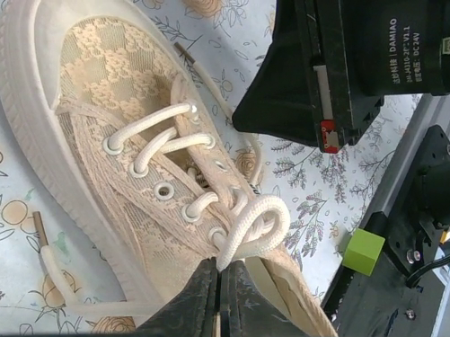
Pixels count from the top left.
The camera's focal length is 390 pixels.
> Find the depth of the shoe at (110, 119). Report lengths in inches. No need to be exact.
7 in
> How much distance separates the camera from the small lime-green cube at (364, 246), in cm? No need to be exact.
32 cm
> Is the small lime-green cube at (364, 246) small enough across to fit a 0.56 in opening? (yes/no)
No
